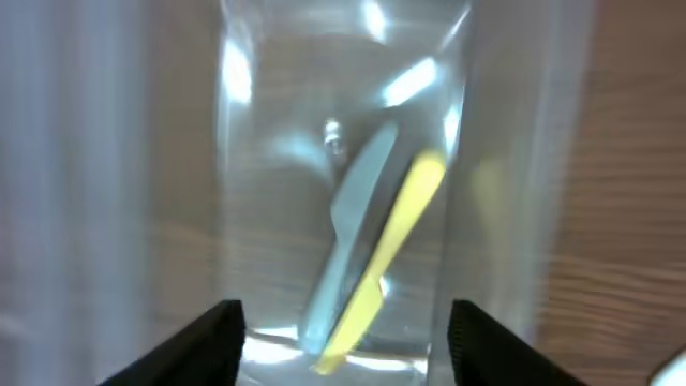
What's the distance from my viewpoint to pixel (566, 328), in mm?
248
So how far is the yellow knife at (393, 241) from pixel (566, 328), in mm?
141
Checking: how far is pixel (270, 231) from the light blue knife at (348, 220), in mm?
60
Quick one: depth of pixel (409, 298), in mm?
253
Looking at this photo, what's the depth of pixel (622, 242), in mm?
235
